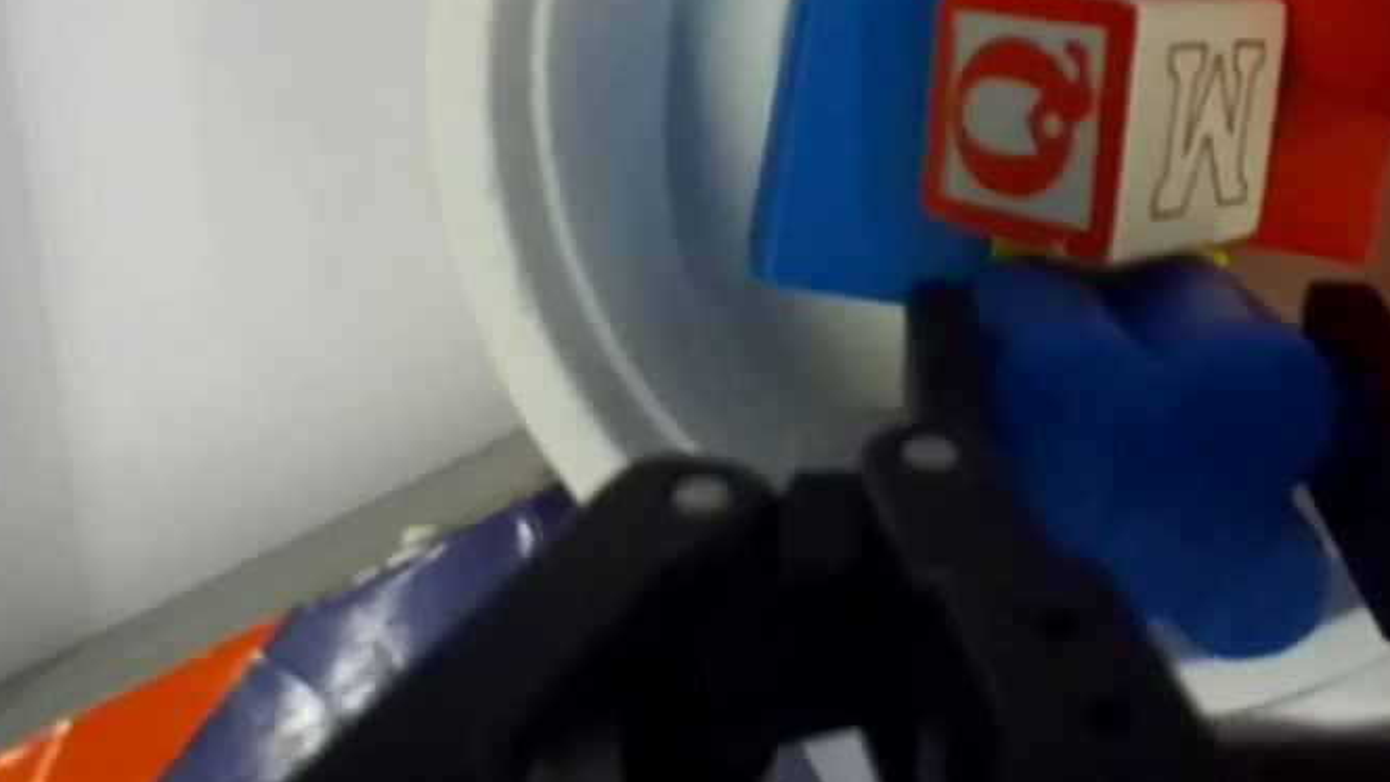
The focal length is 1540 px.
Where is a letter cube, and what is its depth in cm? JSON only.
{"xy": [1101, 72], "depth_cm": 17.6}
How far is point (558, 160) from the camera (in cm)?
20.1
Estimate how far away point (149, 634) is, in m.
0.242
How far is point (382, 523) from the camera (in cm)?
23.7
